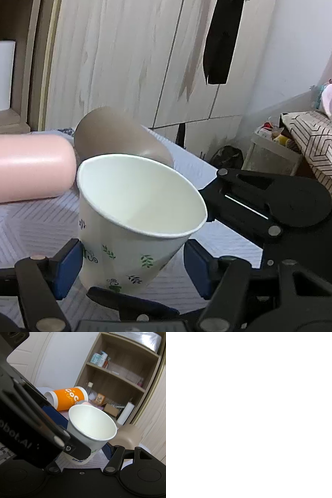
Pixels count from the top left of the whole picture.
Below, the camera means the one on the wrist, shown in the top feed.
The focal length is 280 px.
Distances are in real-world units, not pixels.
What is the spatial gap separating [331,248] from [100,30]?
0.623 meters

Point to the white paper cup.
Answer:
(140, 227)

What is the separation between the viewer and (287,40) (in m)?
1.207

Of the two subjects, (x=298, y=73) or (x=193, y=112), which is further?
(x=298, y=73)

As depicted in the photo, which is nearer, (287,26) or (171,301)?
(171,301)

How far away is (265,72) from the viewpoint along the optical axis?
1331 mm

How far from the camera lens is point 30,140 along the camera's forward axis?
22.5 centimetres

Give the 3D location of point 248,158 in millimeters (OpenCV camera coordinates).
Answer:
(339, -33, 1109)

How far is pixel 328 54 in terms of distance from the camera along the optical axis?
1.086m

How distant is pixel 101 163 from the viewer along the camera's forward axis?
15.2cm

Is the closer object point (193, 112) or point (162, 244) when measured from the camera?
point (162, 244)

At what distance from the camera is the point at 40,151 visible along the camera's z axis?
22.4 centimetres

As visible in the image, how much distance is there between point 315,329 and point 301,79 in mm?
1401

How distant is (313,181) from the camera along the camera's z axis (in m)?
0.163

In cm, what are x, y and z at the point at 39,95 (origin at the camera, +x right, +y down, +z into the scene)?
(-28.3, -16.3, 57.2)

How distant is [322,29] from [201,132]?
808mm

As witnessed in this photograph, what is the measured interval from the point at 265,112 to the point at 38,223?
4.469 ft

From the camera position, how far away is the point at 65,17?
0.503 metres
